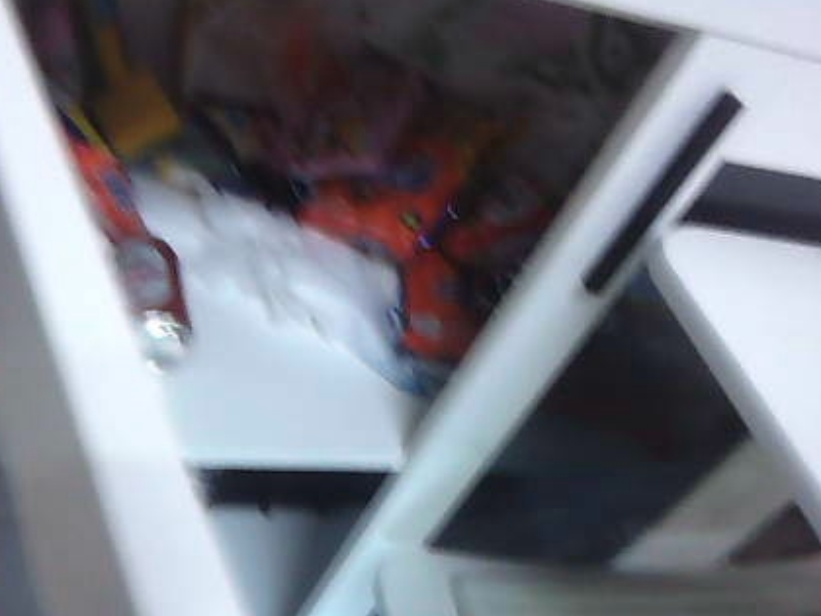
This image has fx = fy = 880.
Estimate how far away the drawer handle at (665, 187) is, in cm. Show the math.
True size: about 14.5 cm
Opposite edges: (589, 288), (734, 96)
Size in pixels = sqrt((734 - 589)^2 + (288 - 96)^2) = 241 px
Depth = focal length * true size / size in pixels = 880 * 14.5 / 241 = 52.9 cm
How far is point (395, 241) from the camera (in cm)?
84.3
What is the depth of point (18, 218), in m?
0.19
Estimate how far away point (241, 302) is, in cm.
81.3
